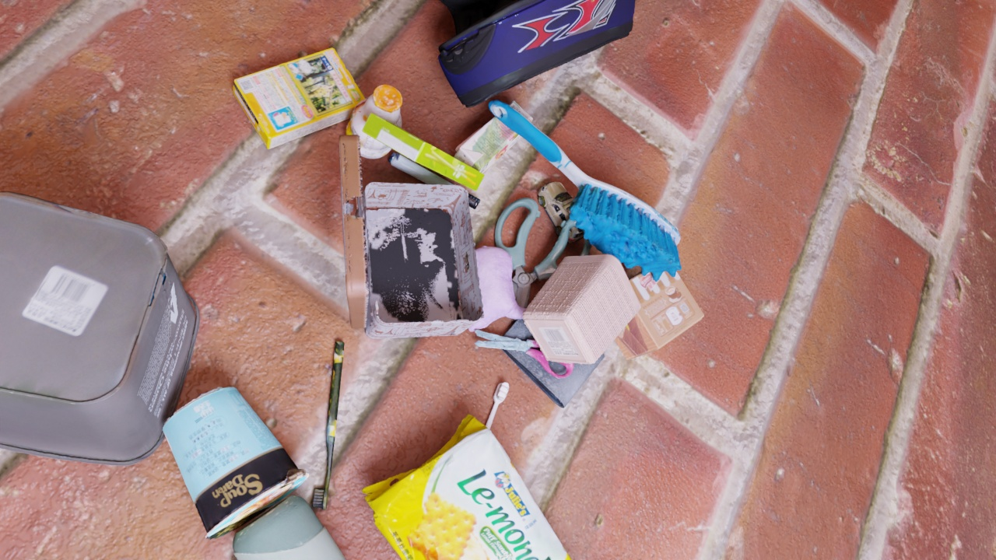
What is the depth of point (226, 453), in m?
0.65
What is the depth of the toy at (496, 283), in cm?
90.2
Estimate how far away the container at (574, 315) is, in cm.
86.6
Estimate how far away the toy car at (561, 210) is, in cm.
98.3
